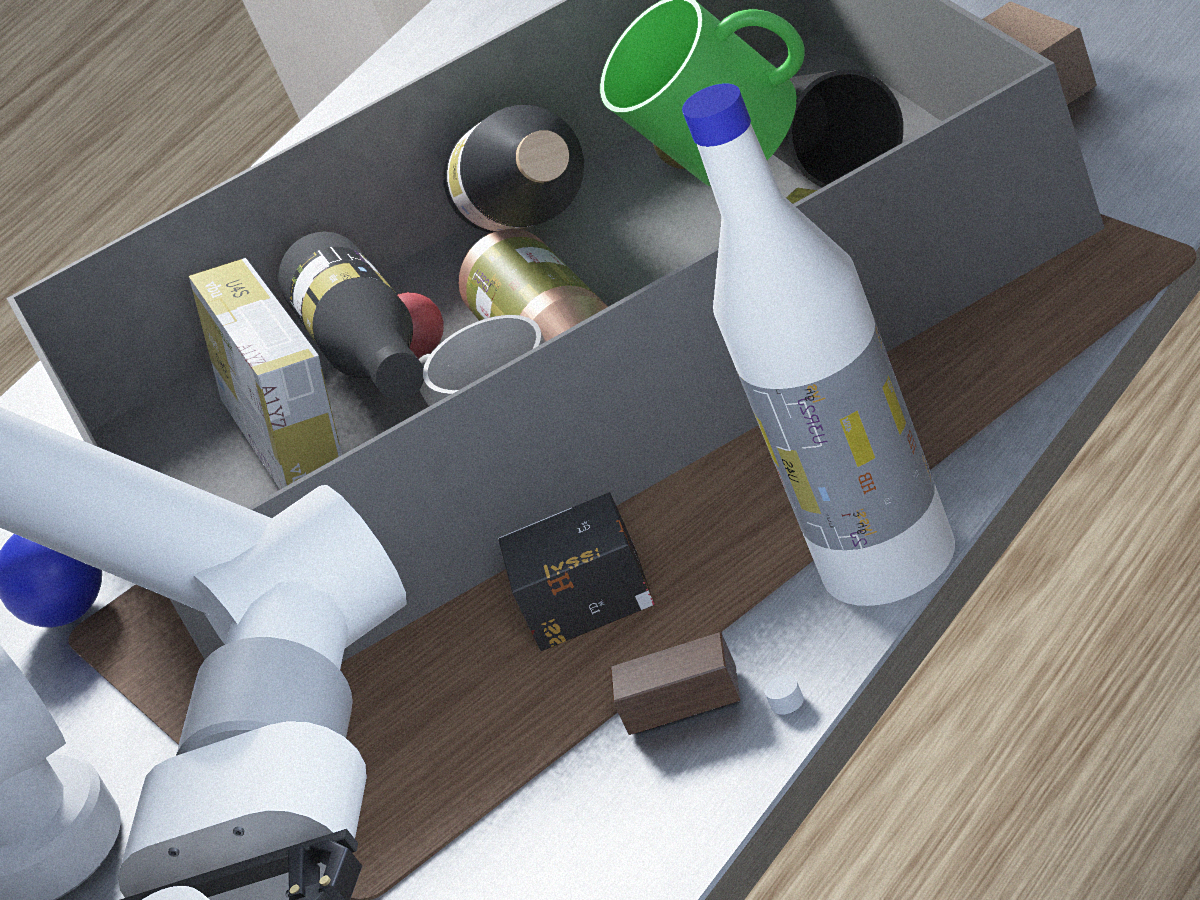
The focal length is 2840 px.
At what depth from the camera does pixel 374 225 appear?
1992 millimetres

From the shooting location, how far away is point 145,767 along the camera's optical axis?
1.65m

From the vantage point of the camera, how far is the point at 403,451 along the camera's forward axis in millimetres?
1615

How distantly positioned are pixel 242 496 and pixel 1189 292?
61.2cm

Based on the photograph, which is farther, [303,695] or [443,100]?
[443,100]

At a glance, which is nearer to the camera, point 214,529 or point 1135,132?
point 214,529

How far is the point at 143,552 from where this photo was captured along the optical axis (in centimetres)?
138.3

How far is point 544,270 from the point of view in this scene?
1.80m

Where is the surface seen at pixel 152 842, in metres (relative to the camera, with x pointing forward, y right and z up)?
(1.254, -0.197, -0.173)

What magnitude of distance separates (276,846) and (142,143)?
11.578 ft

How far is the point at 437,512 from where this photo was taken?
5.383 feet

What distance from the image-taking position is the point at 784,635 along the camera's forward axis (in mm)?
1538

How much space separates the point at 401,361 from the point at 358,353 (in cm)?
4.9

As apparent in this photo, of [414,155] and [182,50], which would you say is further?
[182,50]

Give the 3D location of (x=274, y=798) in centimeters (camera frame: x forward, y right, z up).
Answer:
(123.8, -14.2, -15.2)

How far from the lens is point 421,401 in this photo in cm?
185.2

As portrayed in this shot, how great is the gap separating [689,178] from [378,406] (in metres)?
0.28
